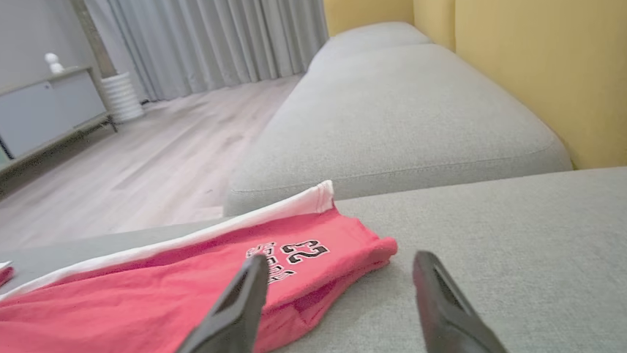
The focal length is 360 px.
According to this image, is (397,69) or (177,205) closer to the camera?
(397,69)

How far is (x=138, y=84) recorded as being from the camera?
388.4cm

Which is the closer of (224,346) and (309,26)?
(224,346)

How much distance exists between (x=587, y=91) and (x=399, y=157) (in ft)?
0.916

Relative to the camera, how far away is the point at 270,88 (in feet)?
10.730

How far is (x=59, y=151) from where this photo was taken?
279.8 cm

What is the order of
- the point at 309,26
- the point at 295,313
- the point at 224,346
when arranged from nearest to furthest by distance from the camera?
the point at 224,346 < the point at 295,313 < the point at 309,26

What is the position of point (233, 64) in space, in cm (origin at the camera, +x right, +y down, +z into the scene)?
(-76.7, -106.2, 375.8)

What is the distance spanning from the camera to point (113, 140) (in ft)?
9.118

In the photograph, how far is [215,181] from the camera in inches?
62.33

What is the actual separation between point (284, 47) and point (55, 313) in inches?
142.43

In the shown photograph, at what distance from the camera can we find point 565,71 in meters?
0.564

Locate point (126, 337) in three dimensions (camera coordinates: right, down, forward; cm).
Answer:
(-11.3, 9.6, 21.0)

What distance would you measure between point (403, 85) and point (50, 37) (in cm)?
315.2

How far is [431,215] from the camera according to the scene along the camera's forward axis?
1.079ft

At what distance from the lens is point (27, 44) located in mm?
2739

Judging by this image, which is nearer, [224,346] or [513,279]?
[224,346]

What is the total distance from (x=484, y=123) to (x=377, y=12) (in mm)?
2236

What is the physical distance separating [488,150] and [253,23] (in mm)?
3444

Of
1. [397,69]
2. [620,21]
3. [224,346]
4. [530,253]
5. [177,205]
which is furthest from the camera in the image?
[177,205]

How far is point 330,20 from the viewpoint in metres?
2.701

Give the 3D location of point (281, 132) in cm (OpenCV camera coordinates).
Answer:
(-6.2, -8.4, 73.2)

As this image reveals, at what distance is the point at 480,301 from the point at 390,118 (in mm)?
466
